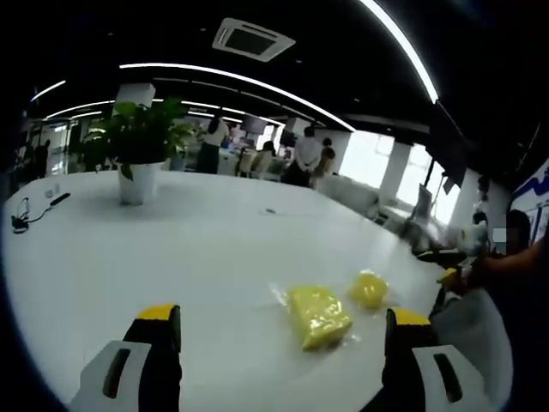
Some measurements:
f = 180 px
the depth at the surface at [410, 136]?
Depth: 3.244 metres.
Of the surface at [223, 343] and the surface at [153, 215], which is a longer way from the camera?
The surface at [153, 215] sits farther back.
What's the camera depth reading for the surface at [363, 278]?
Maybe 0.333 metres.
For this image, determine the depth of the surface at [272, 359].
The depth is 0.175 metres.
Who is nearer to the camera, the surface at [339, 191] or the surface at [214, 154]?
The surface at [339, 191] is the nearer one.
